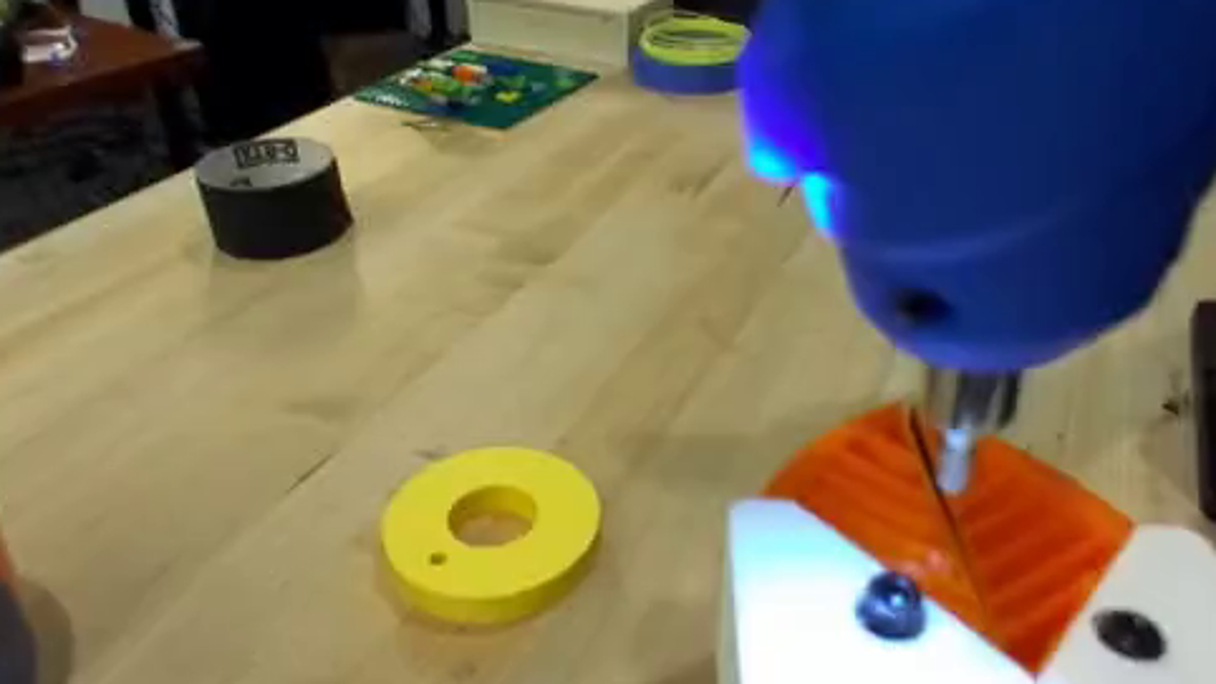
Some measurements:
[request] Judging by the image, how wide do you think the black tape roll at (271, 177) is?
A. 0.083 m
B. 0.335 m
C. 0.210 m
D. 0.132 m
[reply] A. 0.083 m
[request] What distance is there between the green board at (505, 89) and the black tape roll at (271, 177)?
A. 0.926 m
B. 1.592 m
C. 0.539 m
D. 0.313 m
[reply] D. 0.313 m
